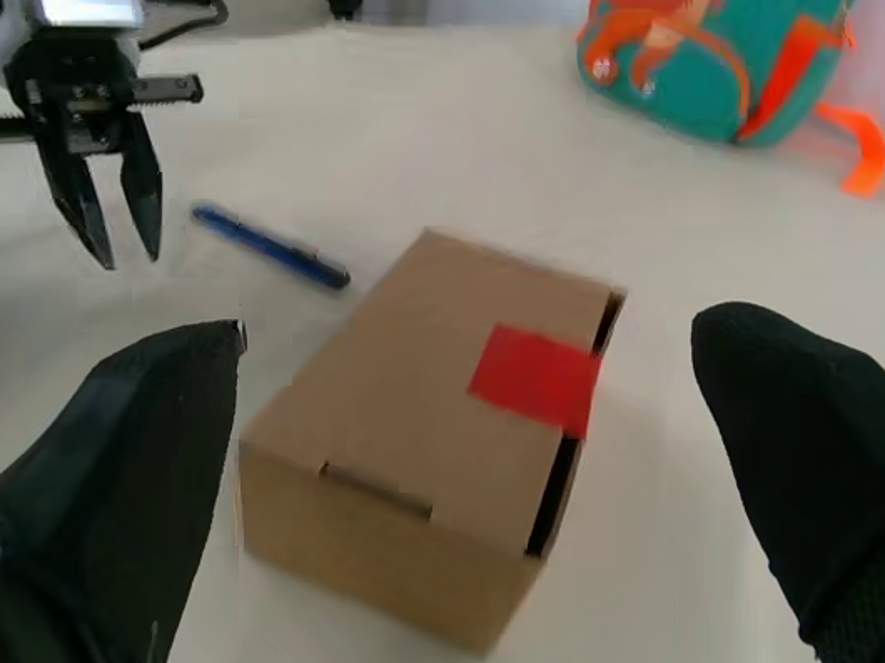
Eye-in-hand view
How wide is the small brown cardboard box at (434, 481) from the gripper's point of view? Roughly 0.094 m
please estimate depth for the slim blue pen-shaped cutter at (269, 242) Roughly 0.374 m
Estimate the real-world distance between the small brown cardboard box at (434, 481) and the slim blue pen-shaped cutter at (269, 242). Roughly 0.226 m
